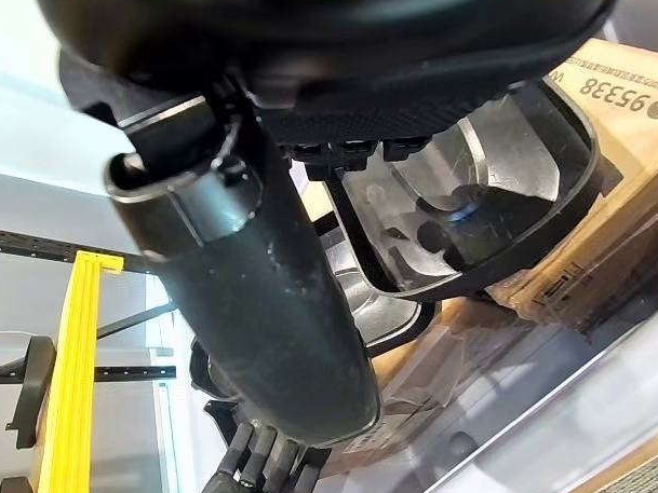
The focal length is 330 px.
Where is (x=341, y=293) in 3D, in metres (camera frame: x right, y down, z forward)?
(0.003, 0.012, 0.078)

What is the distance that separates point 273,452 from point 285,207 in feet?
0.906

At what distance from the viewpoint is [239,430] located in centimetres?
28.3

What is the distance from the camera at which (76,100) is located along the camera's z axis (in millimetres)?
49

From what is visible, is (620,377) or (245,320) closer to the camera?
(245,320)

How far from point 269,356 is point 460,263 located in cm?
15.5

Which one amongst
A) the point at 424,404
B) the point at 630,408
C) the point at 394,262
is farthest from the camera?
the point at 424,404

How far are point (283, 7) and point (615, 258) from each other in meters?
0.221

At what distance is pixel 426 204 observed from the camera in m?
0.221

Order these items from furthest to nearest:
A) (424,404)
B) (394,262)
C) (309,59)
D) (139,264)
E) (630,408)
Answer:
(139,264), (424,404), (394,262), (630,408), (309,59)

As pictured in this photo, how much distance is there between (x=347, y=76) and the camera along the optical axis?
5.0cm

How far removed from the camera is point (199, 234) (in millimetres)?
53

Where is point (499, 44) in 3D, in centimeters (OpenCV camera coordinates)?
(2.4, -2.8, 4.7)

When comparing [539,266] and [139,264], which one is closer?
[539,266]

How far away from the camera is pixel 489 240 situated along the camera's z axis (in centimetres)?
18.9

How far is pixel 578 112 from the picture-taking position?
0.171 metres

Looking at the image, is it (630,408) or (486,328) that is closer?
(630,408)

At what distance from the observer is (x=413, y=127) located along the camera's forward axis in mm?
67

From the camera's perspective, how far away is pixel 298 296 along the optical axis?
0.215ft

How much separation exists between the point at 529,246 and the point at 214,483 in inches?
11.18

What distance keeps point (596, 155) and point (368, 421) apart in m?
0.162

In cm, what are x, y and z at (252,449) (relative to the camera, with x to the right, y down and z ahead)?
(-6.5, 17.2, 27.1)

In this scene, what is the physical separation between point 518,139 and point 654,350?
122mm
